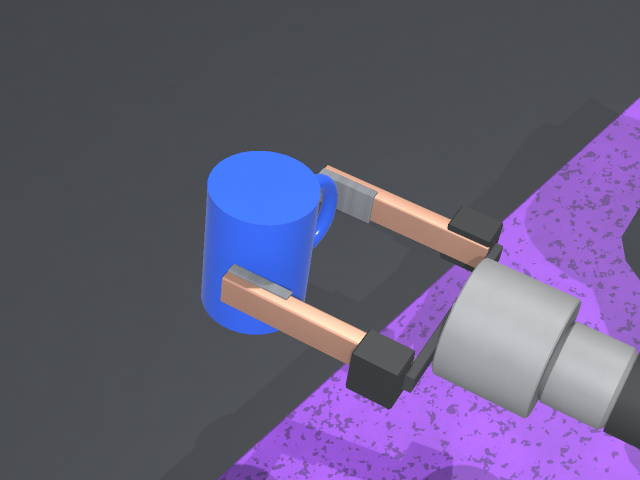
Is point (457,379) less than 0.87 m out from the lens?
yes
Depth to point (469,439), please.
Maybe 0.8 m.
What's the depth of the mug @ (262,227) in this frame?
0.6 m from the camera.
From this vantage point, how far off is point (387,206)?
Point (387,206) sits about 0.7 m away.
